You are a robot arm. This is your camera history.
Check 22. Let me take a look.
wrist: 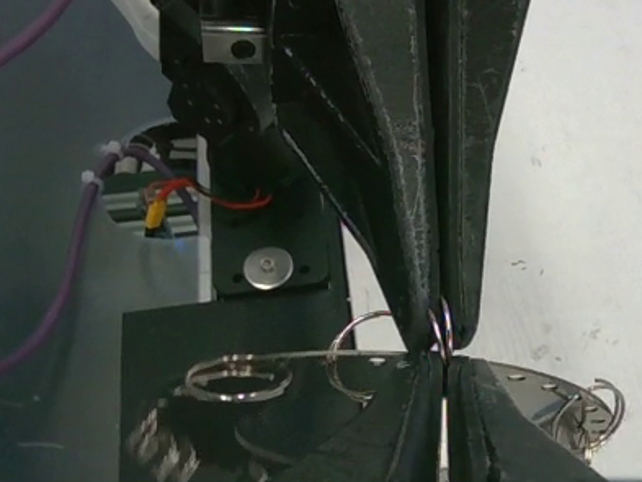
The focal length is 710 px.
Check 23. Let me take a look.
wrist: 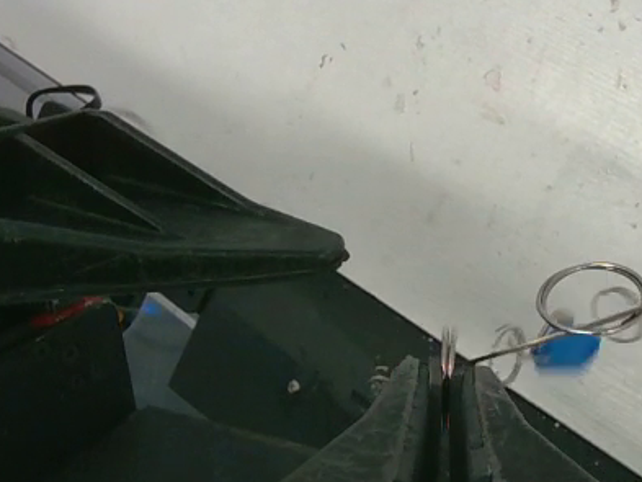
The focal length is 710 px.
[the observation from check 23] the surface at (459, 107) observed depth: 408 mm
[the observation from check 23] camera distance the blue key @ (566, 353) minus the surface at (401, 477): 284 mm
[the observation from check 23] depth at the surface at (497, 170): 394 mm
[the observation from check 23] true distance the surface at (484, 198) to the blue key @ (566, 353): 99 mm
